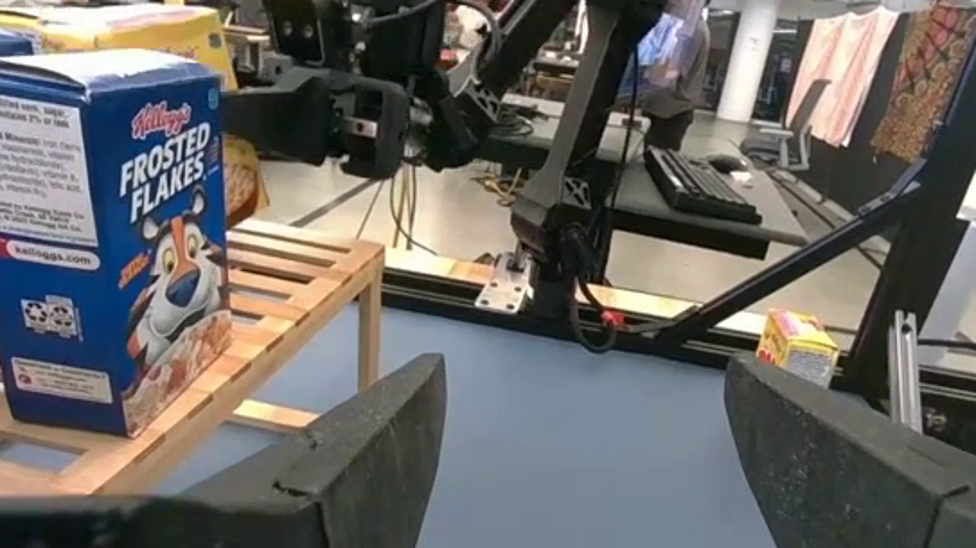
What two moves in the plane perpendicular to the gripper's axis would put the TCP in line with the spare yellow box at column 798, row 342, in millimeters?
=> Right 202 millimetres, down 155 millimetres
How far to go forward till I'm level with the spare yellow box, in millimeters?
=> 328 millimetres
